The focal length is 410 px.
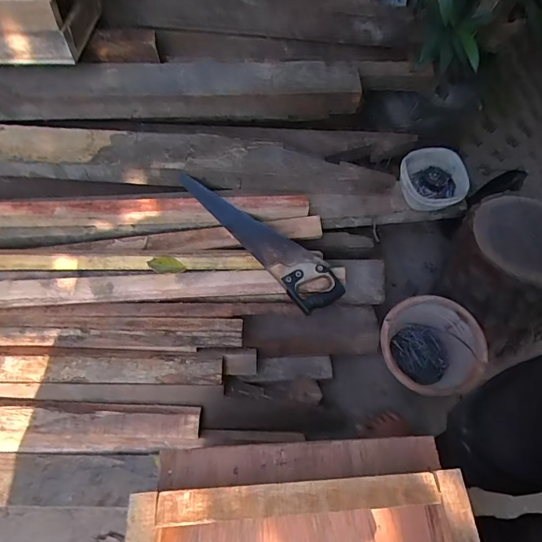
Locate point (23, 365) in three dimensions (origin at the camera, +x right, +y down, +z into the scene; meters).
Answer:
(-0.567, 0.217, 0.948)

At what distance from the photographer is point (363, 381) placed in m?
1.13

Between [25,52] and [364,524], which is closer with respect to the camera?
[364,524]

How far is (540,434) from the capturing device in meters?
0.54

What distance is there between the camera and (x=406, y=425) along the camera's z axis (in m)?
1.09

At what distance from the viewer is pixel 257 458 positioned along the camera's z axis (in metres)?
0.58

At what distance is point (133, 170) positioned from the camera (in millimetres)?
1078

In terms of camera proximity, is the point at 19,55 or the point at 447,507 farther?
the point at 19,55

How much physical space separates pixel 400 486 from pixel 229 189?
32.46 inches

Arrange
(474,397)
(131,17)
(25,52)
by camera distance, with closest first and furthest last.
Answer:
(474,397) < (25,52) < (131,17)

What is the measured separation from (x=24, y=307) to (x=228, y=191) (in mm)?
568

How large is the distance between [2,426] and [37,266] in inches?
14.53

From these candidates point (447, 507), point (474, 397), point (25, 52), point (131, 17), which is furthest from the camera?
point (131, 17)

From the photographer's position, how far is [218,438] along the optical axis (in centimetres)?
98.1

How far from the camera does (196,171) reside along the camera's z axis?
42.58 inches

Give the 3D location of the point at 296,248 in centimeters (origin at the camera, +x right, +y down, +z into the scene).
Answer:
(6.3, -5.5, 101.0)

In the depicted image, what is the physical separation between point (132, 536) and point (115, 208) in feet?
2.49

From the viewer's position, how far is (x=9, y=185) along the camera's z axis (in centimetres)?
114.4

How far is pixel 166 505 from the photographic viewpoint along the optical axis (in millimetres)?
478

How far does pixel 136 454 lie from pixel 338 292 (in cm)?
60.0

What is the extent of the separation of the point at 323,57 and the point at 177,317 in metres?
0.85

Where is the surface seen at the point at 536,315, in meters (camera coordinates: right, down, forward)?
(0.641, 0.108, 0.997)
